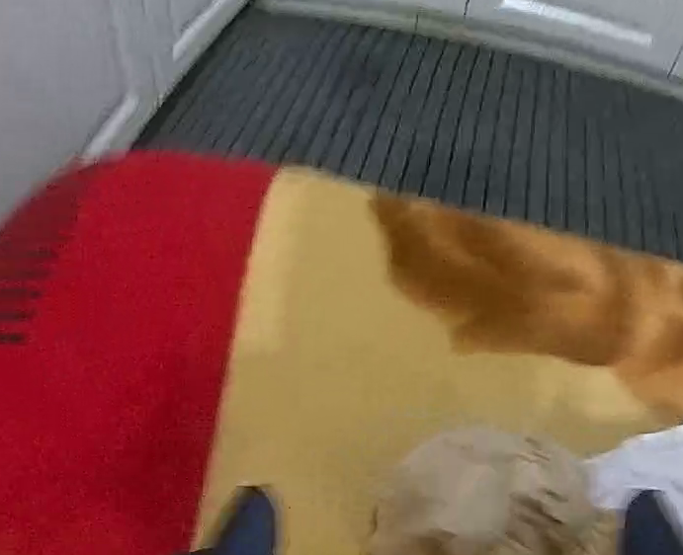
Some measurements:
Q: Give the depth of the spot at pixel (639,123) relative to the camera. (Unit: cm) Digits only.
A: 110.7
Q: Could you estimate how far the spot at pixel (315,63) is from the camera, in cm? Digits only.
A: 116.4
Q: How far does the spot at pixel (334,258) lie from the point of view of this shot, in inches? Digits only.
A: 7.8
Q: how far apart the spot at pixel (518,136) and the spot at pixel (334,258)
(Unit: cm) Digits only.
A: 94.3
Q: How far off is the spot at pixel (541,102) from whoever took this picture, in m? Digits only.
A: 1.122
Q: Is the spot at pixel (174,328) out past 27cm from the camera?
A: no
